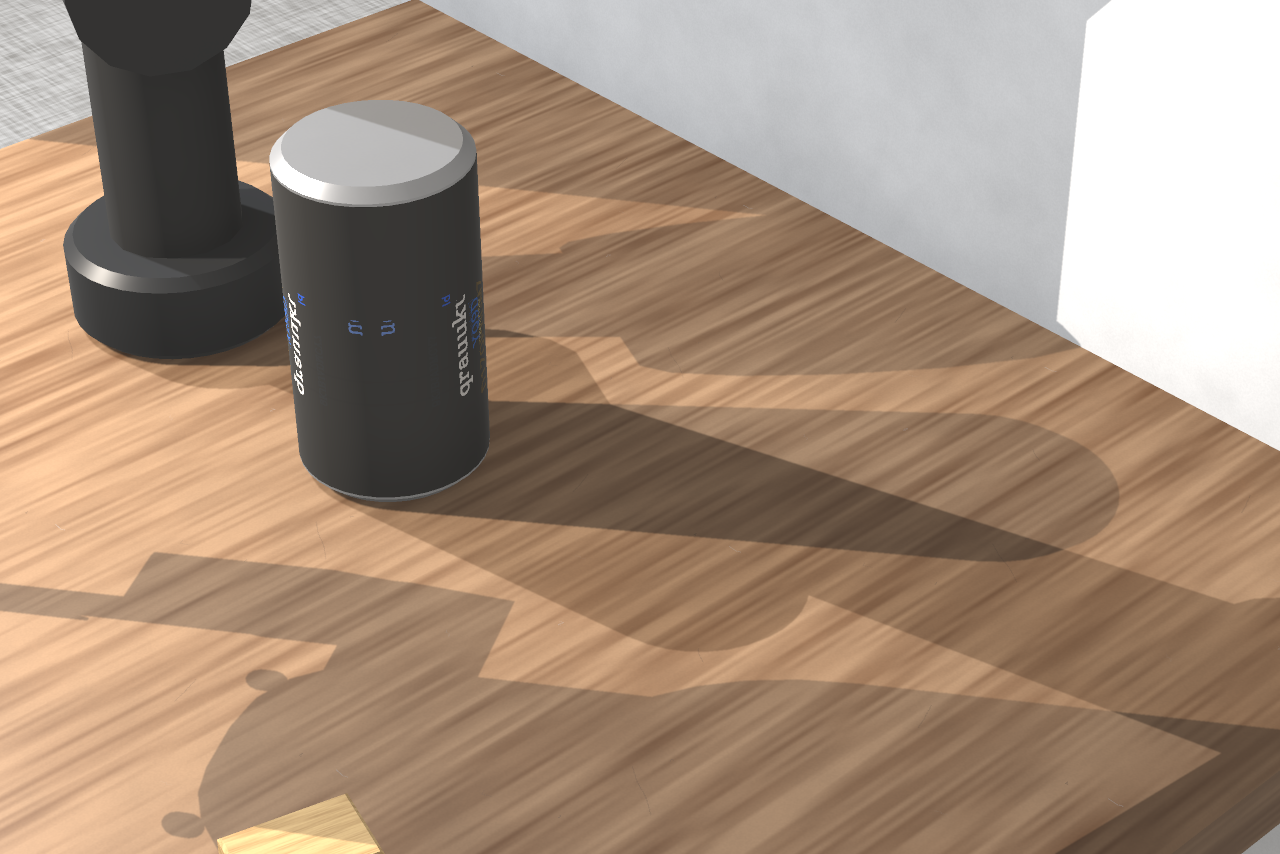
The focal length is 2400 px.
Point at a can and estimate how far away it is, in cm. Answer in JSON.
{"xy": [383, 297], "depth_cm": 76.2}
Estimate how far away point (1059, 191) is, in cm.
86.8
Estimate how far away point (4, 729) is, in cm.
72.1
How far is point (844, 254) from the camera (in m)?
0.94
